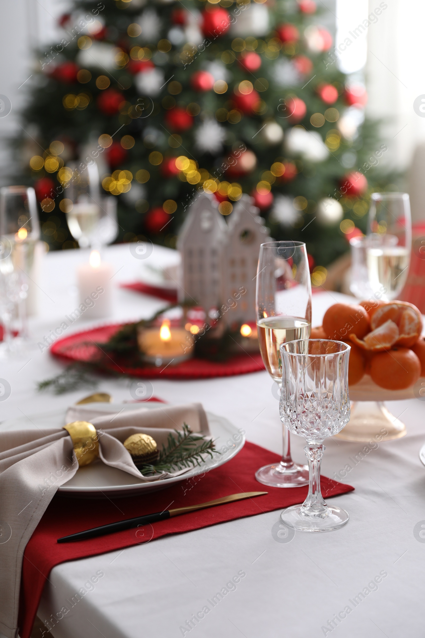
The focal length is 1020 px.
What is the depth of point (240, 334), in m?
1.32
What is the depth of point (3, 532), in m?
0.86
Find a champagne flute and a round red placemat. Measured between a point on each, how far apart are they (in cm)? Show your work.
Champagne flute: at (282, 329), depth: about 95.9 cm
Round red placemat: at (178, 371), depth: about 125.7 cm
Difference in the image plane: about 12.1 cm
Depth difference = 125.7 - 95.9 = 29.8 cm
Straight-line distance = sqrt(difference in the image plane^2 + depth difference^2) = sqrt(12.1^2 + 29.8^2) = 32.2 cm
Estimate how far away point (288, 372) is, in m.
0.85
